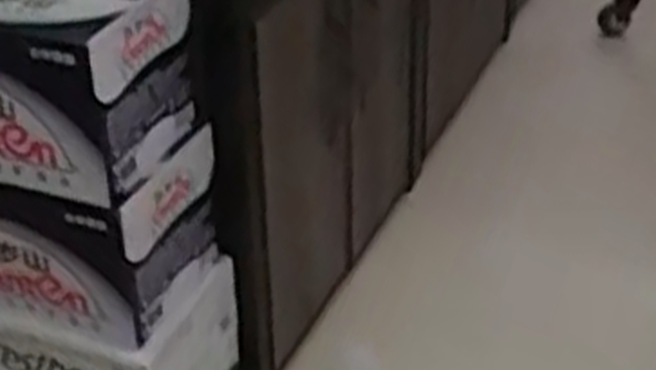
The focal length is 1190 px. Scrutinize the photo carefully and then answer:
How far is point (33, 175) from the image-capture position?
1.443 meters

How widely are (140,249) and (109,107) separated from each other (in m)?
0.200

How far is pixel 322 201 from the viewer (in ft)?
5.986

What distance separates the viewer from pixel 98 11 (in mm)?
1389

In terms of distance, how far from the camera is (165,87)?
1438 millimetres

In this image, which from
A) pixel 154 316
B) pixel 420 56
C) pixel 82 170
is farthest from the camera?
pixel 420 56

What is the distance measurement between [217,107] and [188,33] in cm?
11.6

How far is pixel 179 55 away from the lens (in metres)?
1.442

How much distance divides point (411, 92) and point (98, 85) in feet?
2.712

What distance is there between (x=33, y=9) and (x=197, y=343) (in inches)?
21.01

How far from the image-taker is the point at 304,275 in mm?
1922

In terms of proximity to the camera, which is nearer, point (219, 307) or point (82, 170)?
point (82, 170)

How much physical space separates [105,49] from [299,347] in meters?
0.864

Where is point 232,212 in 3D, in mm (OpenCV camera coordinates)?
(-133, 38, 1647)

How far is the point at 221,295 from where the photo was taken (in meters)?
1.679

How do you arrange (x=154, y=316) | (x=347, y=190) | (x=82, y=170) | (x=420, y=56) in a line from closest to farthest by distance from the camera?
(x=82, y=170)
(x=154, y=316)
(x=347, y=190)
(x=420, y=56)

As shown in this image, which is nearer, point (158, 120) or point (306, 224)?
point (158, 120)

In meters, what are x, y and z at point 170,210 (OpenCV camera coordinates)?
(-0.197, 0.032, 1.488)

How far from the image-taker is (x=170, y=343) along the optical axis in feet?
5.454

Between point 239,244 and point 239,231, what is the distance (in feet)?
0.072

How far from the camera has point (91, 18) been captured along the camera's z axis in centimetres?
138.1

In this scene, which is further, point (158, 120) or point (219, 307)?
point (219, 307)

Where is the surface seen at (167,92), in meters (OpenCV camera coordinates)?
(-0.196, -0.112, 1.449)
